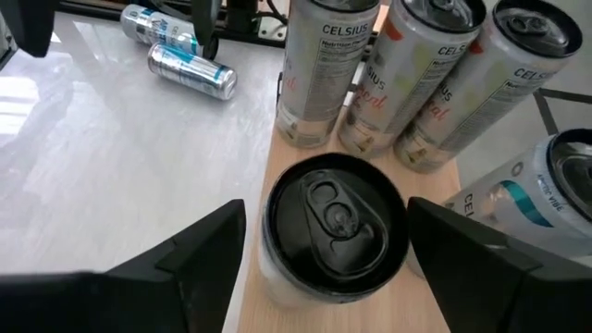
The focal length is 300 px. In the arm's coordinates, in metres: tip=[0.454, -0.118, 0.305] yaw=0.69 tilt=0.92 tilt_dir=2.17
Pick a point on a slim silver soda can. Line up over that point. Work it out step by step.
Slim silver soda can: at (527, 43)
Spot straight below the gripper: (318, 223)
Gap right in the image ≈ 0.128 m
Gap up in the image ≈ 0.113 m
Image right, in the arm's axes = (cos(yaw), sin(yaw)) = (cos(0.69), sin(0.69)) = (0.771, 0.637)
Image up, in the arm's axes = (-sin(yaw), cos(yaw)) = (-0.637, 0.771)
Move = gap right * image right + gap up * image up = 0.128 * (0.771, 0.637) + 0.113 * (-0.637, 0.771) = (0.027, 0.169) m
Target = tip + move = (0.454, -0.118) + (0.027, 0.169) = (0.481, 0.051) m
Length of the move = sqrt(0.027^2 + 0.169^2) = 0.171 m
Lined up before the move (within 0.02 m)? 0.171 >= 0.02, so no
